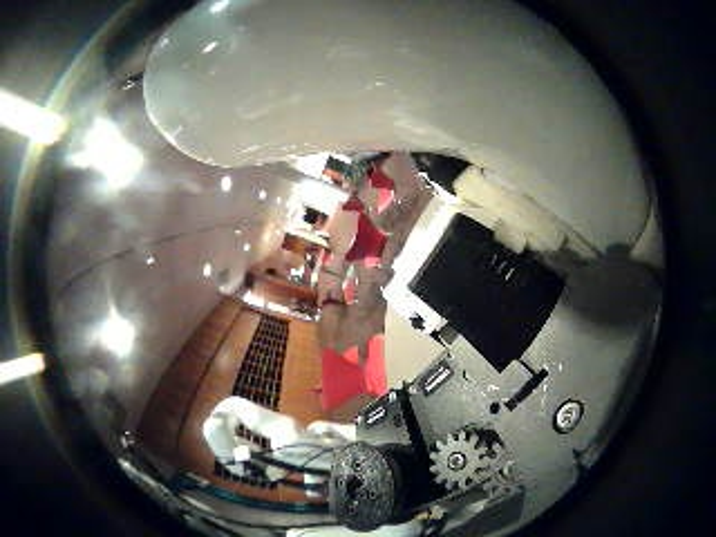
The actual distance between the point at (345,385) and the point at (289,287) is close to 469cm.
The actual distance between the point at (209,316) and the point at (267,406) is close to 257cm.
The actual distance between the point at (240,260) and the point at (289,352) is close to 289cm.
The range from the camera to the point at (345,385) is 108cm.
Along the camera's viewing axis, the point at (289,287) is 527cm out.
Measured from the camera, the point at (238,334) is 322cm away.
